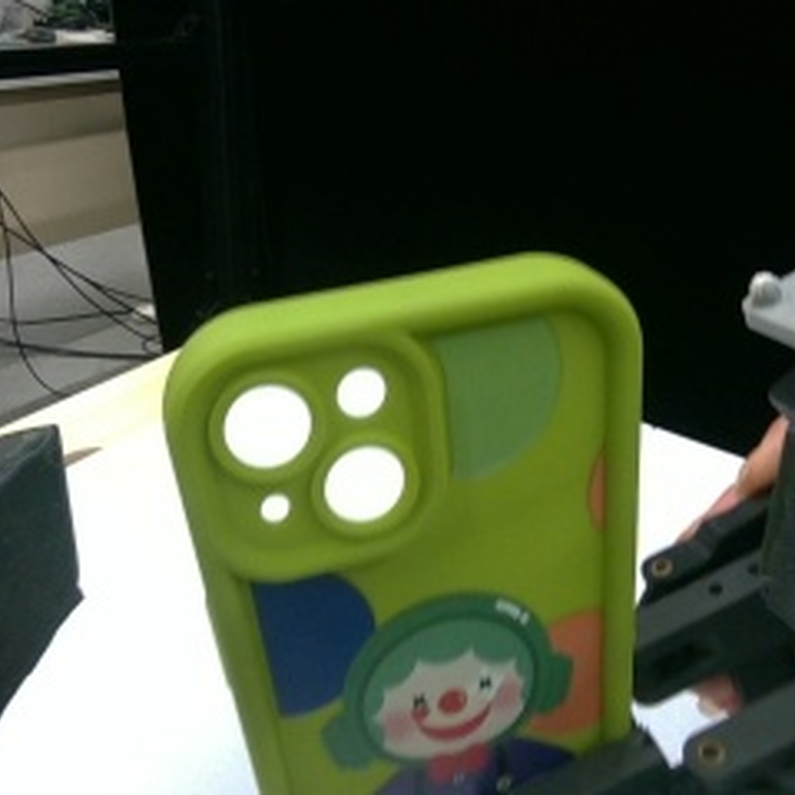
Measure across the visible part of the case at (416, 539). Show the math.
Physical size ≈ 7.3 cm
Opposite edges: (203, 579), (633, 499)
Size in the image = √((633 − 203)² + (579 − 499)²) = 437 px
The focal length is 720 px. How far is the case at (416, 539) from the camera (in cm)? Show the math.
Distance from the camera = focal length × physical size ÷ size in the image = 720 × 7.3 ÷ 437 = 12.0 cm
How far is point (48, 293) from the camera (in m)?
2.016
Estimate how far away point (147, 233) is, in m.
1.345
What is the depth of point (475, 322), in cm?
10.6
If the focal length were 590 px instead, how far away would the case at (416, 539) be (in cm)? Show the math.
Distance from the camera = focal length × physical size ÷ size in the image = 590 × 7.3 ÷ 437 = 9.9 cm
